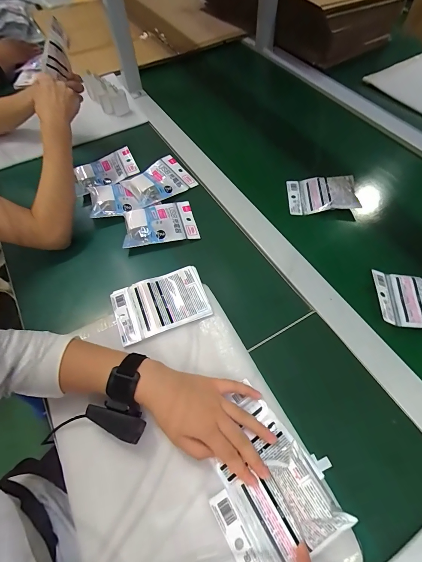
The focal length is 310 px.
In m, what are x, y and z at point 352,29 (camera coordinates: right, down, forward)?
(0.366, -0.650, 0.802)

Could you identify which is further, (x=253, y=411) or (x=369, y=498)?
(x=369, y=498)

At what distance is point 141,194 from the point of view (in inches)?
23.47

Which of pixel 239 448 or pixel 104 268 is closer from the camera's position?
pixel 239 448

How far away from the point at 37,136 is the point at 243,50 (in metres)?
0.723

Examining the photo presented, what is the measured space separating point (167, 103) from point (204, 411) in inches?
42.50

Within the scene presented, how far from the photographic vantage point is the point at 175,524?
35.4 centimetres

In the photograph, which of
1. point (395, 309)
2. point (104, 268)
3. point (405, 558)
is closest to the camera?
point (405, 558)

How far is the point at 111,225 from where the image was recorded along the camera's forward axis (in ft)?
1.961

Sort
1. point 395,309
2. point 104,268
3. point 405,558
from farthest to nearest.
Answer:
point 104,268, point 395,309, point 405,558

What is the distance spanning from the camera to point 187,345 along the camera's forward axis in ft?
1.477

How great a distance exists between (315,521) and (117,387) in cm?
25.1

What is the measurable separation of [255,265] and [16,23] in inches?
46.33

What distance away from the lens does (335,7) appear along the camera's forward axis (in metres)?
0.785

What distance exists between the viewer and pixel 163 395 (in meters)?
0.364

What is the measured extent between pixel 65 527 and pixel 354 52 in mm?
1202

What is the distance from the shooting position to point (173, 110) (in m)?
1.133

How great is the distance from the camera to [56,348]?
39.5 cm

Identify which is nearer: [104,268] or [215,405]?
[215,405]

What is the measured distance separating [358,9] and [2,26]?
1117 millimetres

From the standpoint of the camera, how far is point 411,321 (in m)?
0.461

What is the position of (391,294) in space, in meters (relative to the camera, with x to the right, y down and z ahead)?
(0.283, 0.022, 0.486)

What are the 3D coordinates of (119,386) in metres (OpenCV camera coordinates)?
(-0.107, 0.124, 0.364)
